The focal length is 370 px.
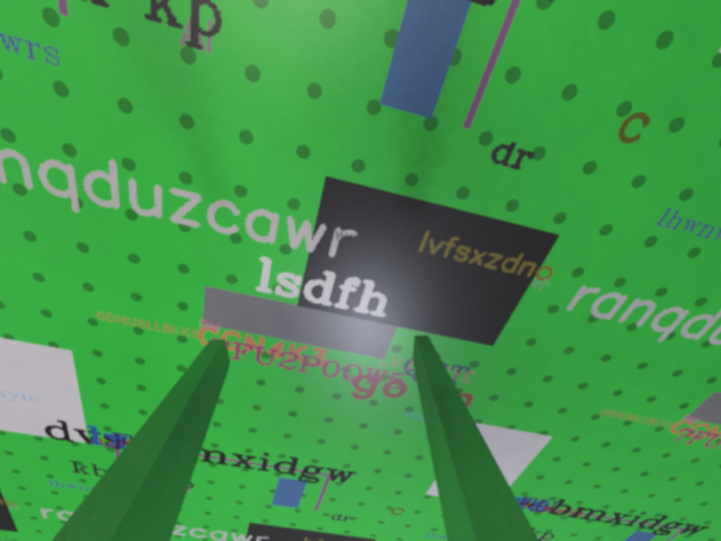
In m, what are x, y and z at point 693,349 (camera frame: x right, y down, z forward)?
(0.153, 0.037, 0.176)

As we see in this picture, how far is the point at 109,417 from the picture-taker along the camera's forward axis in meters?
0.197

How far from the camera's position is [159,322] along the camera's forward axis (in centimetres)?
16.4

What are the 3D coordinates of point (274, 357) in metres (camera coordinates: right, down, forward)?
(-0.041, 0.042, 0.176)

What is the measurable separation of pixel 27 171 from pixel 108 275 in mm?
45

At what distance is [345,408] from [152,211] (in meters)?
0.131

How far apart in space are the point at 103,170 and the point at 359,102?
93 millimetres

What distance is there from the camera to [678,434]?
0.684 feet

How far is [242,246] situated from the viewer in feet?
0.476

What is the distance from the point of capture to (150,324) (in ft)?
0.540

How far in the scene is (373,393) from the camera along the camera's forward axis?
189 mm

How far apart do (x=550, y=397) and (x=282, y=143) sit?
0.578 ft

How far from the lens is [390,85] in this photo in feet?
0.382

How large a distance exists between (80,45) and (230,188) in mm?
58

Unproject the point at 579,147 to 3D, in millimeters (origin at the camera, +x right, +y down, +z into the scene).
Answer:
(73, -41, 127)

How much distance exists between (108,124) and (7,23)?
0.113ft

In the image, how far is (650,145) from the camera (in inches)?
5.02

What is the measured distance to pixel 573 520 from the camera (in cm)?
25.6
